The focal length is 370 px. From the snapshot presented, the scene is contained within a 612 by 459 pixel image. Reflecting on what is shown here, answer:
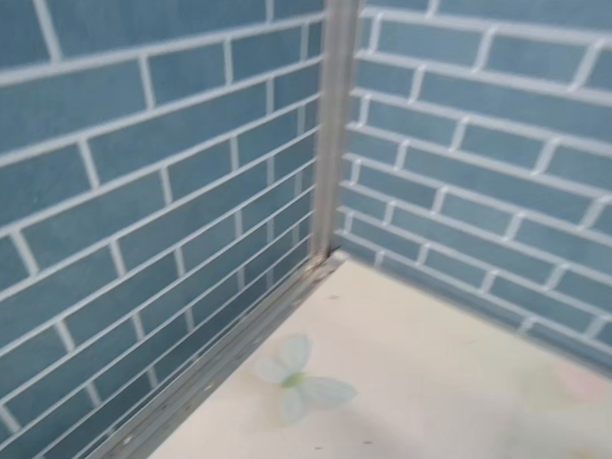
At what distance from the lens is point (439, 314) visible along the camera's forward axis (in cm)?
51.7

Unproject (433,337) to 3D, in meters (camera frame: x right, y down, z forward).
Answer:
(0.164, 0.133, 0.481)

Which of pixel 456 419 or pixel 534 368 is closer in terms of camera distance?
pixel 456 419

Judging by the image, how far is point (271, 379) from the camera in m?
0.403

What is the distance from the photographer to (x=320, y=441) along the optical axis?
1.156 feet

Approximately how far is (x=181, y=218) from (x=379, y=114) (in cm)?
28.2

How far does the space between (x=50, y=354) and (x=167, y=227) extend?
0.483 feet

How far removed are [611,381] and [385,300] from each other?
278 mm

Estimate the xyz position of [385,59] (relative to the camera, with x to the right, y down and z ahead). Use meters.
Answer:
(0.093, -0.186, 0.468)

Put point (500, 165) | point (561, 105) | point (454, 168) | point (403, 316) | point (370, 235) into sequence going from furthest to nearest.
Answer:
point (370, 235) → point (403, 316) → point (454, 168) → point (500, 165) → point (561, 105)

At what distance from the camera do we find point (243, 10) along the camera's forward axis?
14.37 inches

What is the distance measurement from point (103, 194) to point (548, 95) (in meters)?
0.425

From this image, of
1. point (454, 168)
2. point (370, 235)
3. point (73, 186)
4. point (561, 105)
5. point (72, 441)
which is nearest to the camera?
point (73, 186)

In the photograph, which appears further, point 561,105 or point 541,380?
point 541,380

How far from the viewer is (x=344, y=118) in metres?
0.529

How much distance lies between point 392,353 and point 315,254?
216 millimetres

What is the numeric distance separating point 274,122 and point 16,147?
27.1 centimetres

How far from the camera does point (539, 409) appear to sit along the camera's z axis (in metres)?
0.410

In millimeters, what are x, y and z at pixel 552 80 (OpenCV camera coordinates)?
(237, -132, 388)

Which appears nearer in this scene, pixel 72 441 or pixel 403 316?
pixel 72 441

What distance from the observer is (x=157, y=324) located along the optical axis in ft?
1.314

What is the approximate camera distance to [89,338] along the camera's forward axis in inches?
13.30

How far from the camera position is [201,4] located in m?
0.326
